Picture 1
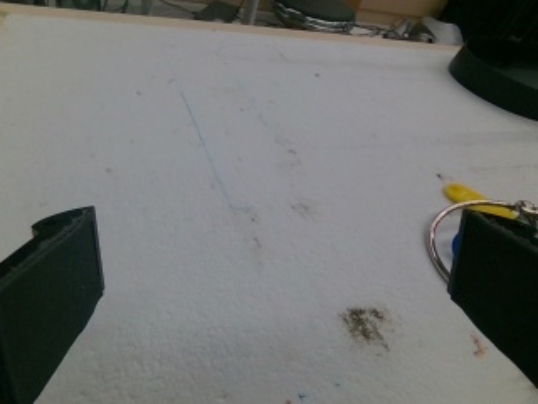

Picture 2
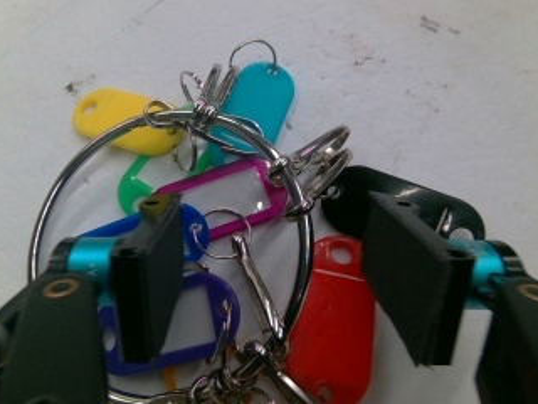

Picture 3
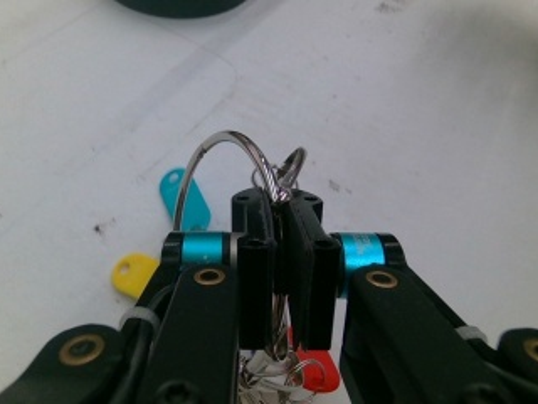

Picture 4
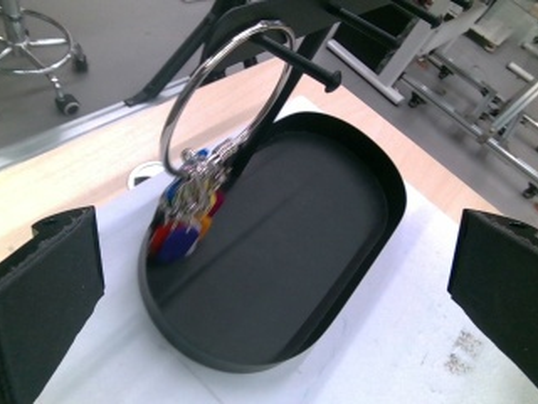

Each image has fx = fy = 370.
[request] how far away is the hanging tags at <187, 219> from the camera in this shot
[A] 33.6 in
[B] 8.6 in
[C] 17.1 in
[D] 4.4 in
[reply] [B]
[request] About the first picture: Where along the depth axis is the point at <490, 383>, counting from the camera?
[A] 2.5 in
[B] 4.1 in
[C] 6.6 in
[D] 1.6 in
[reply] [C]
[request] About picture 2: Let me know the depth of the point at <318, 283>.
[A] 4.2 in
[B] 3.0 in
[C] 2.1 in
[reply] [A]
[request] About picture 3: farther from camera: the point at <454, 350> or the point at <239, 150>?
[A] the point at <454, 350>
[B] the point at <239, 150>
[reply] [B]
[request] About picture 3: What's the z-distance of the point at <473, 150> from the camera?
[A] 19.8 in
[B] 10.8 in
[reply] [B]
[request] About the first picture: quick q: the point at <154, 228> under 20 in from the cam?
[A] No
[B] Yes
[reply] [B]
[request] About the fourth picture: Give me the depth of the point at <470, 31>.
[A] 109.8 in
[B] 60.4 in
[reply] [A]
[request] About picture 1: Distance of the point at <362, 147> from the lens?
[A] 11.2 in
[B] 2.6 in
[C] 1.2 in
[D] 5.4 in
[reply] [A]
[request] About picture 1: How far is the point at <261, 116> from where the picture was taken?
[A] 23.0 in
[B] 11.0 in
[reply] [B]
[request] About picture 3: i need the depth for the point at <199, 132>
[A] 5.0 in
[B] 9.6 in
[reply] [B]
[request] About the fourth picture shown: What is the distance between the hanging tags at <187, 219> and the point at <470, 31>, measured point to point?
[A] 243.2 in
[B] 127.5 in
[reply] [B]
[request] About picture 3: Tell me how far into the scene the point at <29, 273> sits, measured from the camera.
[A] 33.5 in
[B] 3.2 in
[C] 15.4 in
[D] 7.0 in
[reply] [D]
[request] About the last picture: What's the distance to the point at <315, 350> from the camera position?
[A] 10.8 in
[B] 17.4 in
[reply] [A]
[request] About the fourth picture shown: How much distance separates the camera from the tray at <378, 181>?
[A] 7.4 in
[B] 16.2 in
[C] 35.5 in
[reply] [B]
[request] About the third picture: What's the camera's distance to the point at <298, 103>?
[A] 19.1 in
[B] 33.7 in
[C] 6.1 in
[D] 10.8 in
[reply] [D]
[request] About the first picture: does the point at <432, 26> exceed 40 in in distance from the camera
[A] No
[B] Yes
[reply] [B]
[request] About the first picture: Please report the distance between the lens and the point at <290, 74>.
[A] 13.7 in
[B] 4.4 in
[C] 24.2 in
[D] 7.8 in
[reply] [A]
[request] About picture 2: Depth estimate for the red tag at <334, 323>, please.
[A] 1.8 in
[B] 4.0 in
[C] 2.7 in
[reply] [B]
